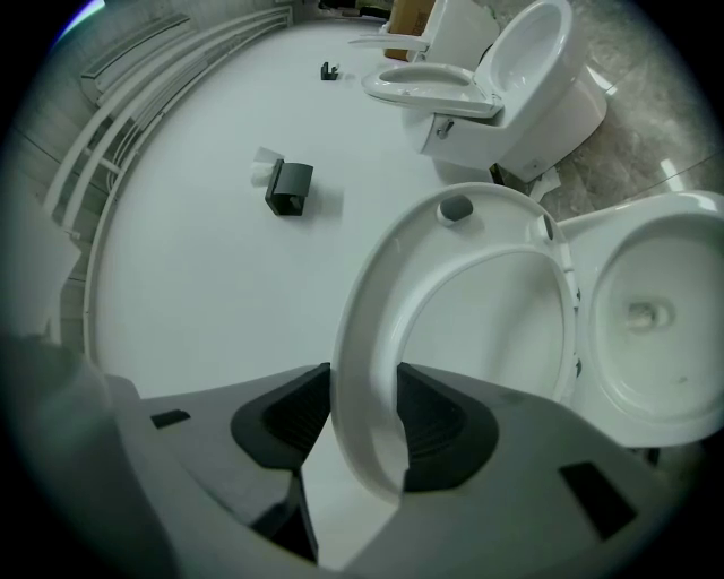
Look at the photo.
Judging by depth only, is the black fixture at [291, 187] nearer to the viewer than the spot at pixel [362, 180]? Yes.
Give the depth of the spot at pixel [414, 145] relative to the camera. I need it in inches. 20.6in.
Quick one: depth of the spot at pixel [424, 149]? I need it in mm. 507mm.
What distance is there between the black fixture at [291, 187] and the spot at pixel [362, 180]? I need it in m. 0.291m.
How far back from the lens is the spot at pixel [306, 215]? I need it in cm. 58.3cm.
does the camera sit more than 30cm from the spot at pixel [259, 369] Yes.
